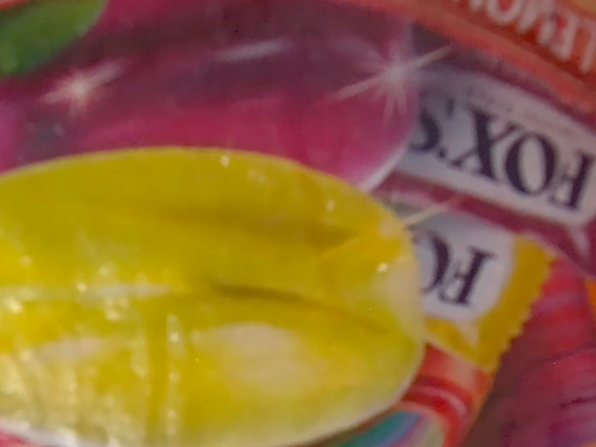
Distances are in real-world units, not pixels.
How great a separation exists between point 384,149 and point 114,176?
0.029m

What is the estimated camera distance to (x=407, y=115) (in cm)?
6.6

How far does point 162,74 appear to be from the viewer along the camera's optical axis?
0.205ft

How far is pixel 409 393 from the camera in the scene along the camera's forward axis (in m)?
0.063

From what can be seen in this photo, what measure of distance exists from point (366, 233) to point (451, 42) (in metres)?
0.021

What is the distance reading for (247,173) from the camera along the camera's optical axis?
0.203ft

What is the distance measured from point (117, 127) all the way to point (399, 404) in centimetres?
4.0

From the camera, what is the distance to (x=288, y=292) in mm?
61

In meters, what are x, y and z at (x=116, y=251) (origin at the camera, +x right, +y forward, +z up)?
(-0.019, 0.059, -0.003)

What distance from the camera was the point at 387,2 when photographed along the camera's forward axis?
2.63 inches

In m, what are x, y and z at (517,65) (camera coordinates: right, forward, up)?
(0.024, 0.070, 0.016)

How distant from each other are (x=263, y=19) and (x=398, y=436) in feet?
0.143

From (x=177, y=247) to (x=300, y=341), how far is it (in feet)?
0.051

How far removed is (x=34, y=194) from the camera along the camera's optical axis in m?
0.060

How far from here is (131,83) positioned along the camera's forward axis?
0.062m

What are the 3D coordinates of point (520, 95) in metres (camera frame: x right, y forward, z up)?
(0.024, 0.070, 0.013)

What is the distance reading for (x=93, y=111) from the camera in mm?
62
